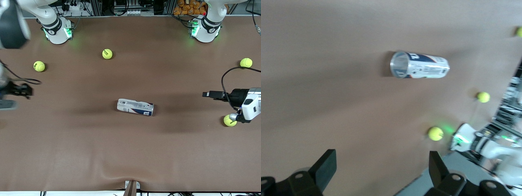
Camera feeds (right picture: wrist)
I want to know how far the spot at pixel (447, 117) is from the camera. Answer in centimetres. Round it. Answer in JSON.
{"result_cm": 88}
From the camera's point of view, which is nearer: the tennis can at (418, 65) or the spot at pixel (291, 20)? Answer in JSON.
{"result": "spot at pixel (291, 20)"}
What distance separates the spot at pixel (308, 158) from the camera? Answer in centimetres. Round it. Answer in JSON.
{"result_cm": 43}
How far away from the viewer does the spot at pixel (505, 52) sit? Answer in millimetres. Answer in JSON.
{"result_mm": 1038}
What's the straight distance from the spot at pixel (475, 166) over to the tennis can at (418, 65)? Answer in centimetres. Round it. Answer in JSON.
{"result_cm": 96}
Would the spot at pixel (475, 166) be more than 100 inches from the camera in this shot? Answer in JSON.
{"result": false}
